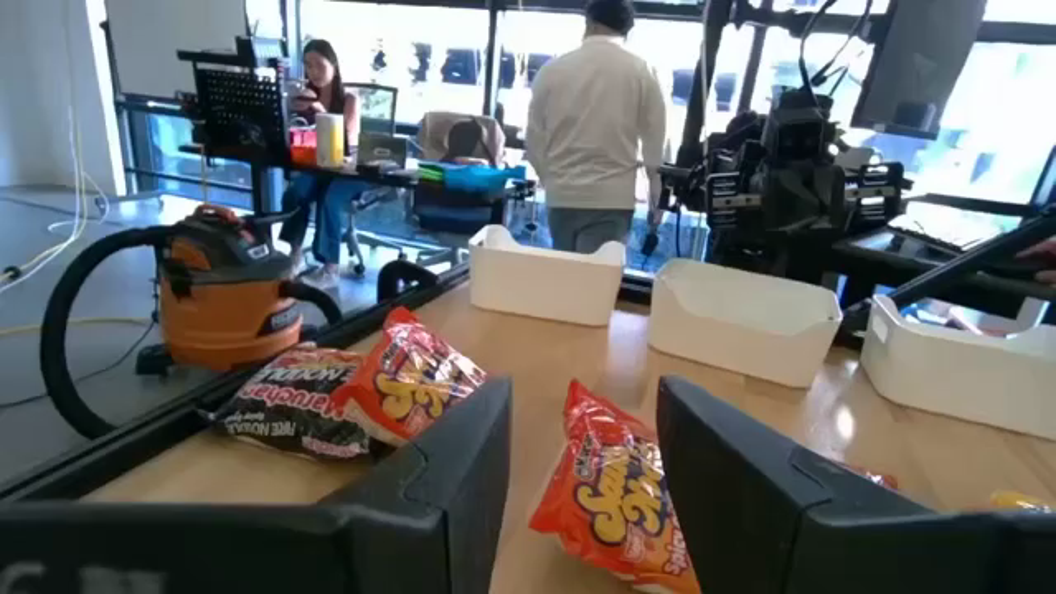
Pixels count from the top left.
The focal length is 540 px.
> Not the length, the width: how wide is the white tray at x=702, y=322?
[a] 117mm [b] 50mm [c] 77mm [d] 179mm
d
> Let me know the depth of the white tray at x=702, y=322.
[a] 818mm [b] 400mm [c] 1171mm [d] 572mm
d
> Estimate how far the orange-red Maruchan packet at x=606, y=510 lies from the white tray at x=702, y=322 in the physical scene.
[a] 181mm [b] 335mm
b
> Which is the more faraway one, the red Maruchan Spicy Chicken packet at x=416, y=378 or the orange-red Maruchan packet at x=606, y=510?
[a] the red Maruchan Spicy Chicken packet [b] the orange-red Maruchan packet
a
